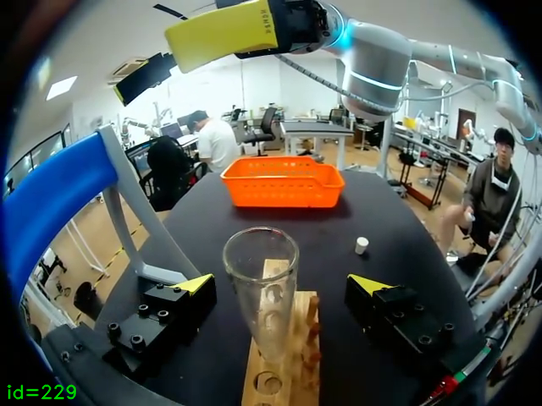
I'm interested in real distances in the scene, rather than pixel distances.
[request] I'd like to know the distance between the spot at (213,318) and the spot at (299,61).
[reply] That's roughly 18.1 ft.
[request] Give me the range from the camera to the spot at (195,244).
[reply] Estimated at 1.1 ft.
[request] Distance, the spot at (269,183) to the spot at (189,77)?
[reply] I get 19.9 ft.
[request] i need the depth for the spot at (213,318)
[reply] Roughly 0.7 ft.
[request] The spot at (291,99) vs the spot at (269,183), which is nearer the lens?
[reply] It's the spot at (269,183).
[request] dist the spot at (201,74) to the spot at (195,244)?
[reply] Approximately 19.3 ft.
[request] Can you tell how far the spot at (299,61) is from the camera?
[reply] Somewhere near 11.9 ft.
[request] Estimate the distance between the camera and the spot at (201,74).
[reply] Estimated at 12.6 ft.
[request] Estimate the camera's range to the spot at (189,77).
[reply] Around 12.7 ft.
